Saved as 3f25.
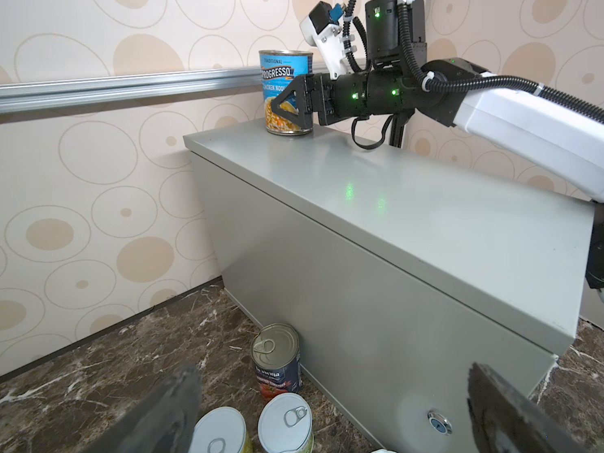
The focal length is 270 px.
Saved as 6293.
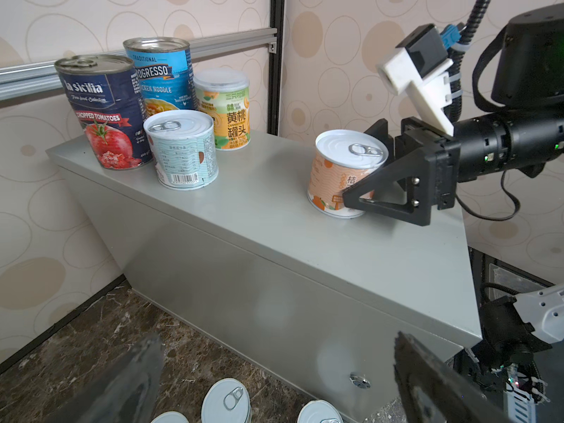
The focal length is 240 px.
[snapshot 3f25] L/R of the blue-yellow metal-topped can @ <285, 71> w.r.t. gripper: left
